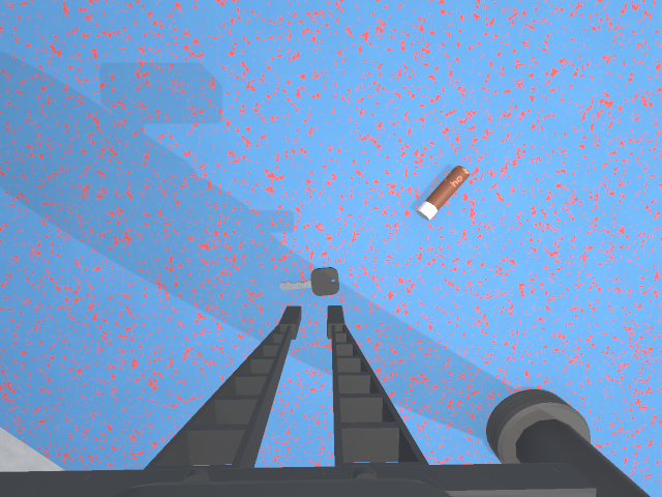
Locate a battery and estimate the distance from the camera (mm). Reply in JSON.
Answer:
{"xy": [443, 193], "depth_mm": 197}

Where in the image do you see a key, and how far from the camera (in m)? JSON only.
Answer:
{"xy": [317, 282], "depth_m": 0.218}

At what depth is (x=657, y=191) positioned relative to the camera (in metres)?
0.210

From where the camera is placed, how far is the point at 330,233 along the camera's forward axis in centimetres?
21.6

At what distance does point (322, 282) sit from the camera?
21.8 centimetres

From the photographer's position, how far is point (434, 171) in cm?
20.8

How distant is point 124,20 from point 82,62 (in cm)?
5.1

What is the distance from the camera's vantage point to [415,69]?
196mm

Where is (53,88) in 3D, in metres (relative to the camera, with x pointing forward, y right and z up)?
(0.198, -0.237, 0.136)

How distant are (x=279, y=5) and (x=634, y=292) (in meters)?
0.412

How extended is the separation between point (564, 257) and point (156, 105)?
39.2 cm

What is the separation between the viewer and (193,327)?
0.750 ft

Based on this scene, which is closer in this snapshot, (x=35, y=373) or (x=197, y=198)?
(x=197, y=198)

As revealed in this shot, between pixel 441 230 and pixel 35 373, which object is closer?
pixel 441 230

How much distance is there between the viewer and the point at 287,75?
0.197 m

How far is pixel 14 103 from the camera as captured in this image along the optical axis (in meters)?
0.200

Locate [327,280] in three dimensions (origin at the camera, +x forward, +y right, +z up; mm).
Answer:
(218, -3, -30)

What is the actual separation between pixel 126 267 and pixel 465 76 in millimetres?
349
